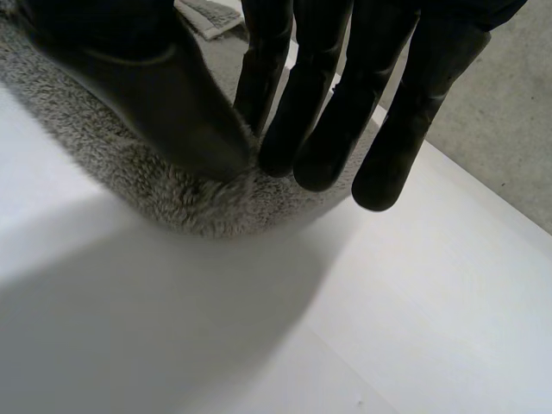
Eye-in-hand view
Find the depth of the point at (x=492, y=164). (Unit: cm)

Approx. 55.2 centimeters

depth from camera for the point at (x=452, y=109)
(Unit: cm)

Approx. 55.6 centimeters

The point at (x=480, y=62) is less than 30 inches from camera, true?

Yes

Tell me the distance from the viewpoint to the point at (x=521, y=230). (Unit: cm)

Approx. 45.1 centimeters

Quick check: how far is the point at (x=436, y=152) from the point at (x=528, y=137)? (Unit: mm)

Approx. 131 millimeters

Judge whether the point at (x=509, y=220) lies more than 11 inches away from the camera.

Yes

